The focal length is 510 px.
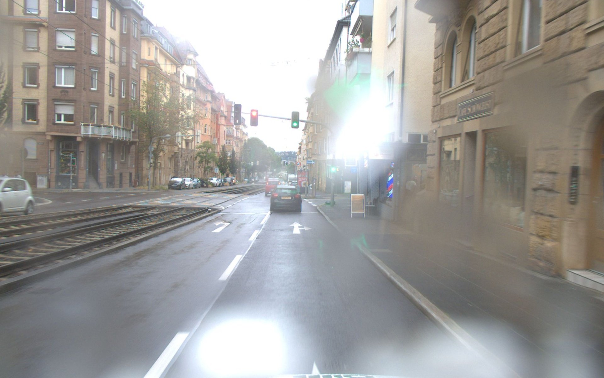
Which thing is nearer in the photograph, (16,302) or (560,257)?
(16,302)

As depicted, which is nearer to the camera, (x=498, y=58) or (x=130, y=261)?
(x=130, y=261)

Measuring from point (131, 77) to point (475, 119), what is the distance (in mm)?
48789

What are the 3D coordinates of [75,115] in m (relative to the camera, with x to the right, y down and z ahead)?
(-21.65, -6.29, 47.39)

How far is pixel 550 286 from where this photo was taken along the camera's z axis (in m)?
7.57

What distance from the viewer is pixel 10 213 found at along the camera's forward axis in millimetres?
19686

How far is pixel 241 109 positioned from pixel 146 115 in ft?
81.7

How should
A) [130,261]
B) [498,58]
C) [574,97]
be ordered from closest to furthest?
[574,97] < [130,261] < [498,58]

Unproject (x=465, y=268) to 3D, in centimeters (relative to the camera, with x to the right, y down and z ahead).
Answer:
(289, 142, 925)

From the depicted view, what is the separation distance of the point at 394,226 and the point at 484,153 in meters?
8.13

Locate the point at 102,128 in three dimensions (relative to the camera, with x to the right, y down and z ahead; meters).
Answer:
(-19.35, -5.20, 48.07)

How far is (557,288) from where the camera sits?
7.40 metres

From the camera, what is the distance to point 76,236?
1466 centimetres

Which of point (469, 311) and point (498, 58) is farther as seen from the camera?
point (498, 58)

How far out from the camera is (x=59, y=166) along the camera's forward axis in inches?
1912

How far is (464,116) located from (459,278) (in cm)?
599

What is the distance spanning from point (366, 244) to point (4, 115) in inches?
814

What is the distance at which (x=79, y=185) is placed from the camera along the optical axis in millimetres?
48417

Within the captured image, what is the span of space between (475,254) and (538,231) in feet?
6.40

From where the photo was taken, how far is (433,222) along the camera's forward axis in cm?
1568

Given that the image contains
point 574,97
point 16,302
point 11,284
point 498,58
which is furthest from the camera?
point 498,58

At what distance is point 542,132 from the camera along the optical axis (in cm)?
900

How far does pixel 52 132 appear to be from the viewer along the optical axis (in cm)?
4687
